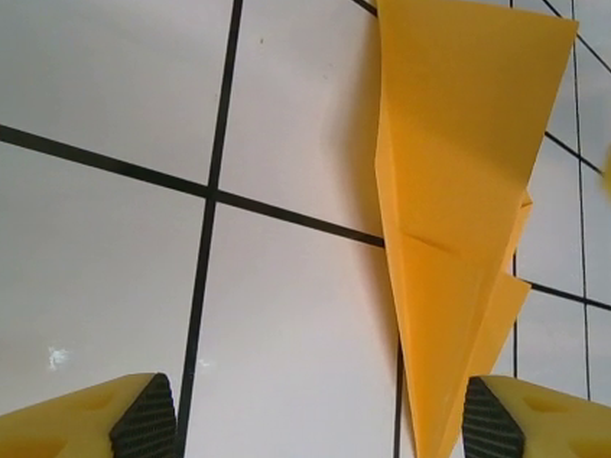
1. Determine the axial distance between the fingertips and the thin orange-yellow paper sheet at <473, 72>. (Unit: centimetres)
Ignoring sideways offset, the thin orange-yellow paper sheet at <473, 72> is ahead of the fingertips along the gripper's pointing direction by 16.2 centimetres.
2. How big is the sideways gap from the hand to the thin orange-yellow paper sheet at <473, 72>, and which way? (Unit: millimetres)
The off-center distance of the thin orange-yellow paper sheet at <473, 72> from the gripper centerline is 64 millimetres to the right.
